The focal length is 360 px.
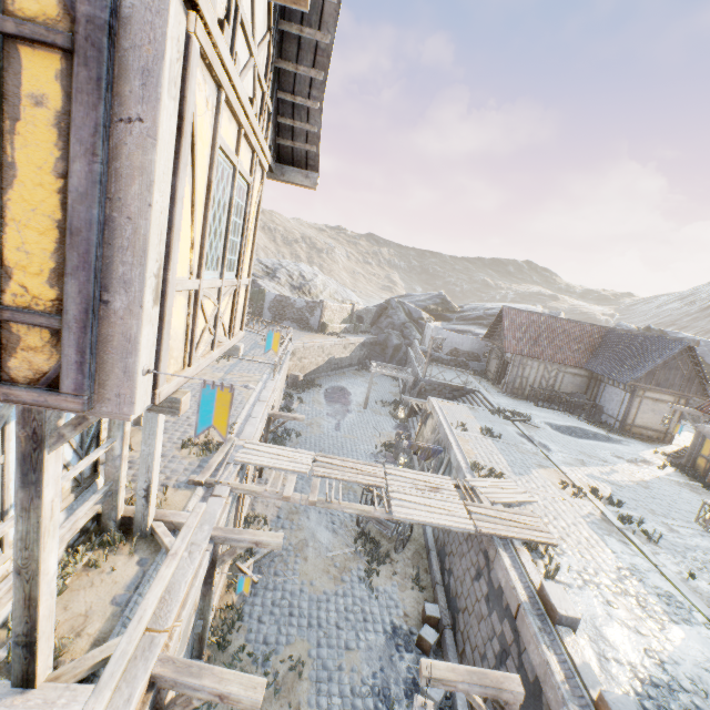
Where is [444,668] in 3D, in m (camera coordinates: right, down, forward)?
(1.36, 4.79, 5.43)

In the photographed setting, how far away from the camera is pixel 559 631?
629 centimetres

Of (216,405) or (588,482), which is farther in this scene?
(588,482)

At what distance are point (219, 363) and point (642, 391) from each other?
77.8 feet

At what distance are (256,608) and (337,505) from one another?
3.76 meters

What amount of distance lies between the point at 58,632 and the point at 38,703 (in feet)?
3.63

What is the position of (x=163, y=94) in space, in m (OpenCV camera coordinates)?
(-1.30, -1.77, 2.41)

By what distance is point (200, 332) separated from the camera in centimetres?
412

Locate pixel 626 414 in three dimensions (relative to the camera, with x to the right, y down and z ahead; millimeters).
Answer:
(15807, 3459, 20688)

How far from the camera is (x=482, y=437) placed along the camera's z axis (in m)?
15.5

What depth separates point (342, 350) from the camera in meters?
34.2

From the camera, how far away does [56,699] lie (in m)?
3.95

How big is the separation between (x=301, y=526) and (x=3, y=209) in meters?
12.4

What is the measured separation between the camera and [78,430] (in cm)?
348

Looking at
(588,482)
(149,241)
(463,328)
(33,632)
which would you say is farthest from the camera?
(463,328)

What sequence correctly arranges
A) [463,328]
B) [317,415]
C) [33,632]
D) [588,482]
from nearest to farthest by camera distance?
[33,632]
[588,482]
[317,415]
[463,328]

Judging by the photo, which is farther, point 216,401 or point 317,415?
point 317,415

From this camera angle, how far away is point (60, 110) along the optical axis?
2.33 meters

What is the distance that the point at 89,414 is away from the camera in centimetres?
282

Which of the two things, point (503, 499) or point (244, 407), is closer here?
point (503, 499)

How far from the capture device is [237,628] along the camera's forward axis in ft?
28.1

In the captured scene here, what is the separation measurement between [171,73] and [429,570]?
13.4 meters

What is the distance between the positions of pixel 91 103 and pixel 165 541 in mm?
6701
